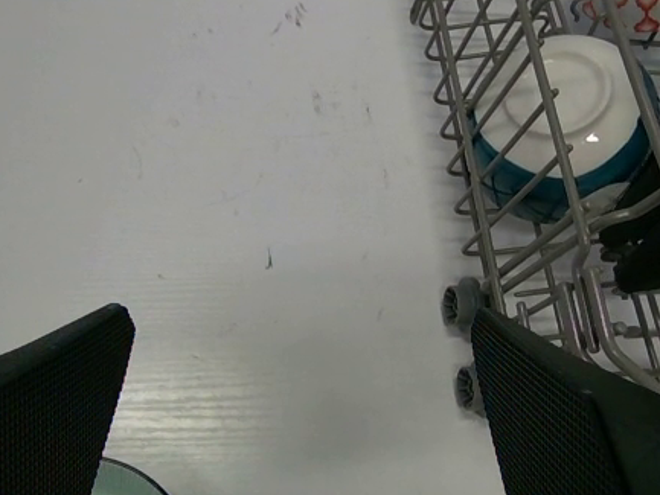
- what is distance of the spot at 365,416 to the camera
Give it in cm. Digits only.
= 36.2
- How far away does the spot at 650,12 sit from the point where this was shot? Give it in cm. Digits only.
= 45.2
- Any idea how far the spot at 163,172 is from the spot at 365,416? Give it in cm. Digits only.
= 20.8
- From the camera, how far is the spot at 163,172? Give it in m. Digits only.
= 0.404
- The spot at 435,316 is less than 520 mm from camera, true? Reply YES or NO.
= YES
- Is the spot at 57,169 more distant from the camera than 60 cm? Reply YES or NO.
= NO
